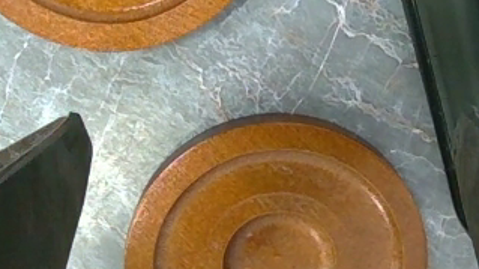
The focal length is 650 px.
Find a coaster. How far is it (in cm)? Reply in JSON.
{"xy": [278, 238], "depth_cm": 23.6}
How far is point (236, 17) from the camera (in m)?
0.227
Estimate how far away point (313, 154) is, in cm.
22.6
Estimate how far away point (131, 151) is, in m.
0.233
